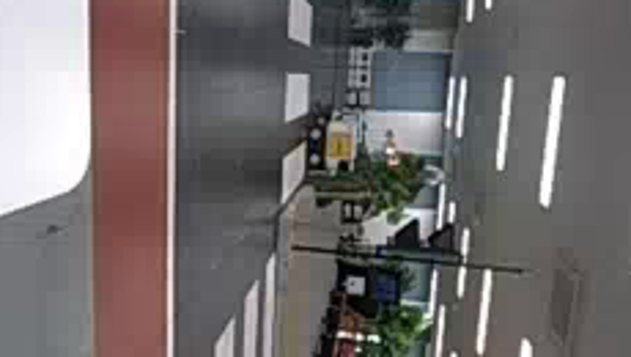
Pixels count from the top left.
the spot at [558, 133] range from camera: 6.2 m
the spot at [473, 248] range from camera: 10.6 m
the spot at [231, 105] range from camera: 4.3 m
the spot at [119, 330] range from camera: 2.6 m
the spot at [212, 308] range from camera: 4.1 m
the spot at [347, 193] range from camera: 9.0 m
depth of the spot at [311, 215]: 9.1 m
the spot at [311, 215] distance from the spot at [473, 248]: 3.2 m
